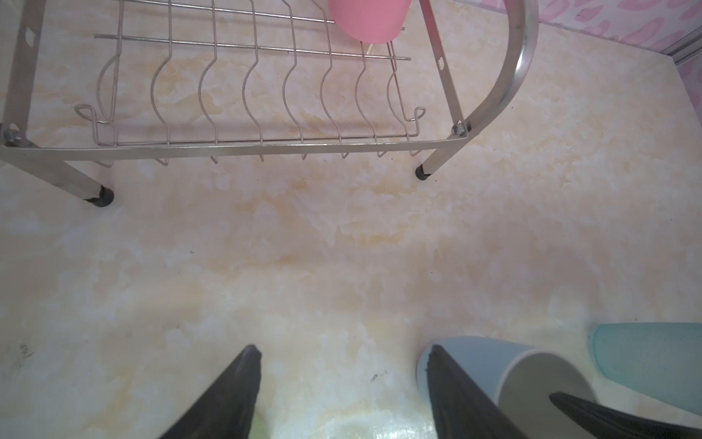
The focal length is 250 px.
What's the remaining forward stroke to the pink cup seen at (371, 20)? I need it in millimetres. 224 mm.
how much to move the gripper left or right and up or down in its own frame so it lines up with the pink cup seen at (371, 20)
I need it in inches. Right by 1.3 in and up by 5.6 in.
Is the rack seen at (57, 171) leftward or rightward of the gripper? Left.
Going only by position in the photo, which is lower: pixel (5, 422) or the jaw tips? Pixel (5, 422).
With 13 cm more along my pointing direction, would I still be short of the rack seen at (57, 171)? Nope.
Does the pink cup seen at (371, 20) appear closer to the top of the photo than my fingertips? Yep.
